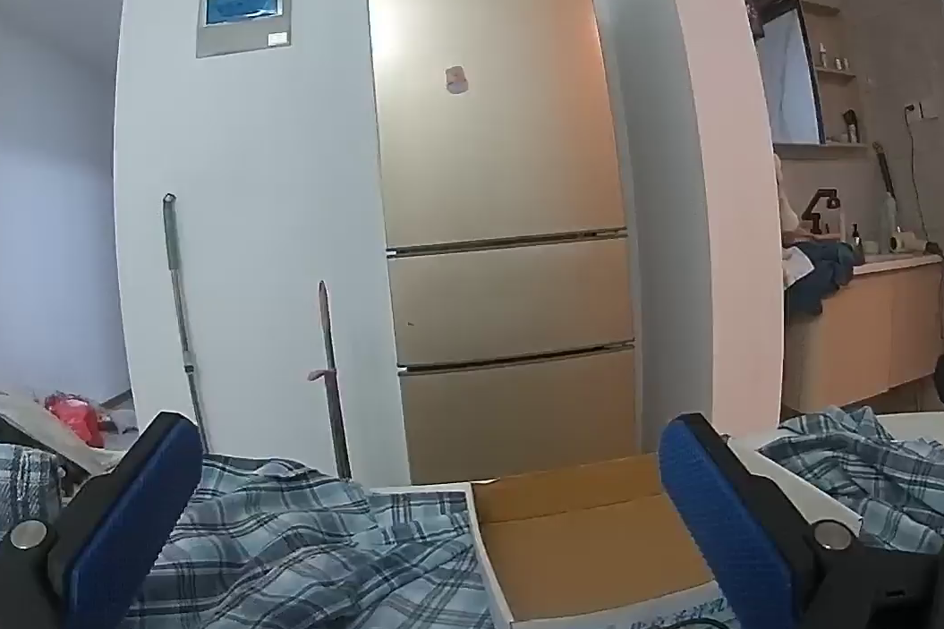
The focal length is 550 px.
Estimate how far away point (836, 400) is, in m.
1.247
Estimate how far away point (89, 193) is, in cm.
314.6
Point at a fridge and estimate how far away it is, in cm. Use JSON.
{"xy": [509, 264], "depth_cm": 113.5}
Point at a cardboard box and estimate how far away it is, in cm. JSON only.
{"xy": [589, 555], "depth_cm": 33.8}
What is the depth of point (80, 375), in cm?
289.2
